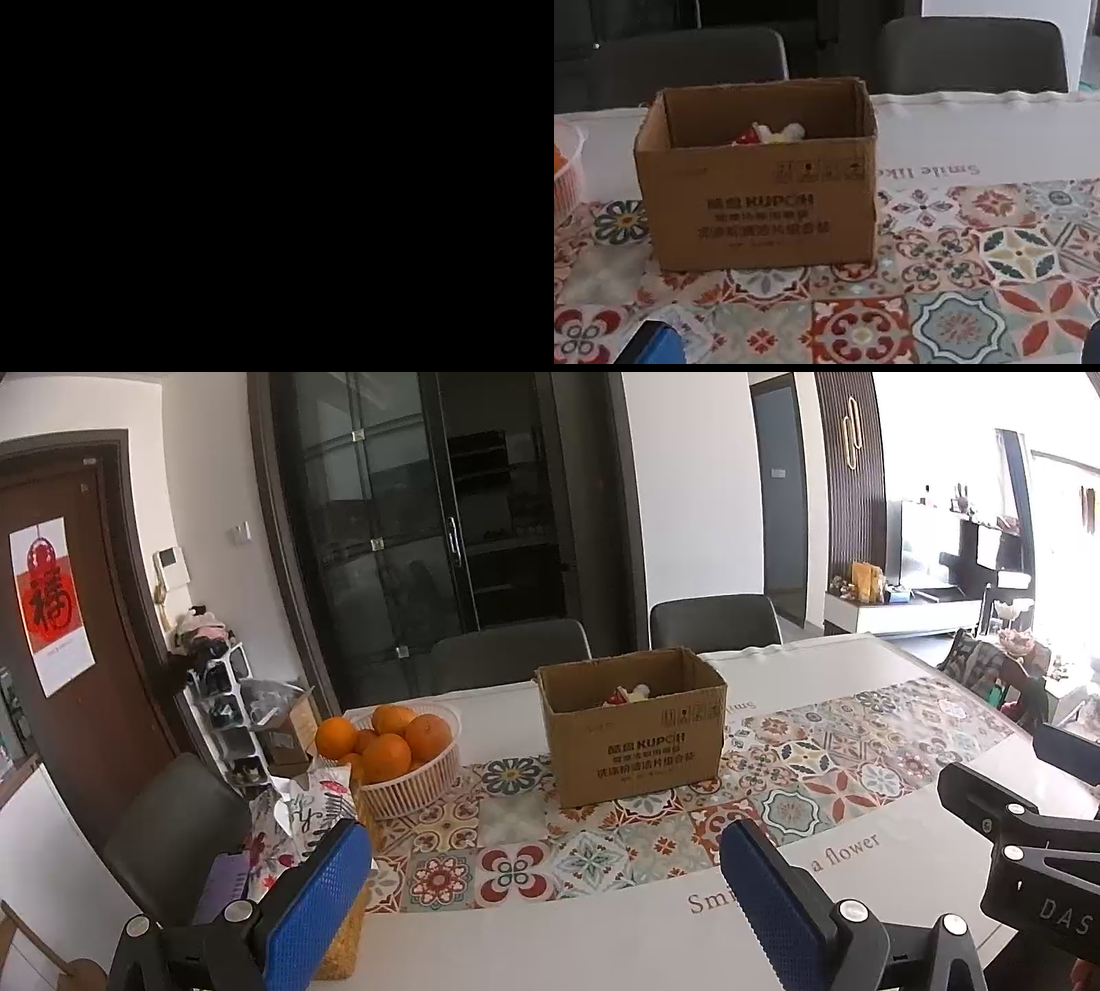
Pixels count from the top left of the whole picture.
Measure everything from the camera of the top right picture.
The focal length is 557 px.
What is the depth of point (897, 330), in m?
0.507
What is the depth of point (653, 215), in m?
0.522
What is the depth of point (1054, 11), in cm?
177.6
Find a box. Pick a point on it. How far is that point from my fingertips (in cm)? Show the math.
Where the fingertips would meet: pixel (885, 324), depth ≈ 12.9 cm
Box: pixel (764, 191), depth ≈ 52.3 cm
Forward = object depth - fingertip depth = 52.3 - 12.9 = 39.4 cm
Right of the fingertips ≈ -11.2 cm
Down from the fingertips ≈ -1.8 cm
Total distance = √(forward² + right² + down²) = √(39.4² + (-11.2)² + (-1.8)²) = 41.0 cm
